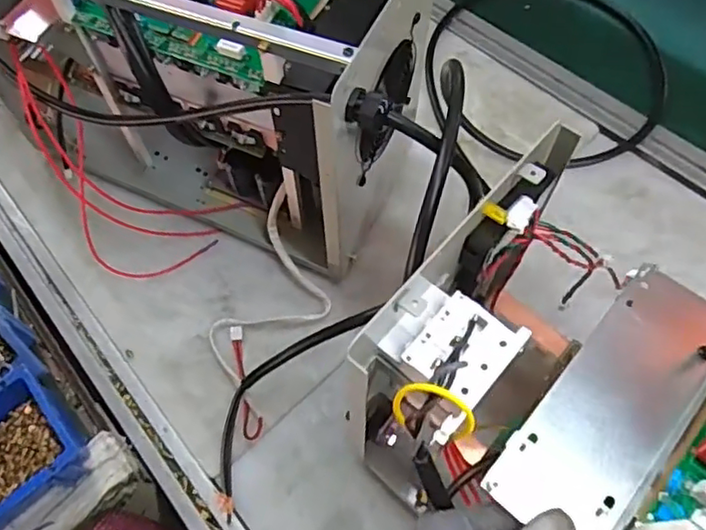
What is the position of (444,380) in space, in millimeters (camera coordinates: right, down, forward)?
(46, 59, 333)

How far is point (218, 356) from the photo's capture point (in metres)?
0.62

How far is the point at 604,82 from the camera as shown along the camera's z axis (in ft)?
2.62

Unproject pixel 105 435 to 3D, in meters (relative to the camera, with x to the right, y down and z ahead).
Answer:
(-0.237, 0.163, 0.568)

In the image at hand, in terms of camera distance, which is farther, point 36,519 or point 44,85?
point 44,85

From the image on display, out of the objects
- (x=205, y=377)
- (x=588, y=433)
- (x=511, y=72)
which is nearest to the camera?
(x=588, y=433)

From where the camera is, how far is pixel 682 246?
700 mm

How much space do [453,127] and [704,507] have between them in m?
0.26

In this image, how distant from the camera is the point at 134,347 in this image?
636 millimetres

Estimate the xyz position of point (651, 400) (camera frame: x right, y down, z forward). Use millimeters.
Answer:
(171, 77, 385)

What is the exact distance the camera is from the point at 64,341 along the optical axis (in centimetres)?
63.9

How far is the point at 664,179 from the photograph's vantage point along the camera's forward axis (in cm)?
72.6

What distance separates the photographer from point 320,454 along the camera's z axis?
23.40 inches

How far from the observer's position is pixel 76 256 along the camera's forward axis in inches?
26.42

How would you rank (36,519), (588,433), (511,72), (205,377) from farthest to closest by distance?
(511,72), (205,377), (36,519), (588,433)

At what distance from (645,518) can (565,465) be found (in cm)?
4.3

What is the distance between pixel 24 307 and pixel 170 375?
18.2cm

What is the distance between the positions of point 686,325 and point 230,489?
399mm

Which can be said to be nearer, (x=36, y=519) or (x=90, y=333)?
(x=36, y=519)

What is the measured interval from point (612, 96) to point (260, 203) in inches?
18.32

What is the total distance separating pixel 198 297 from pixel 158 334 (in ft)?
0.19

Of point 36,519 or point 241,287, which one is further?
point 241,287

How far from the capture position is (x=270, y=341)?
0.64 m
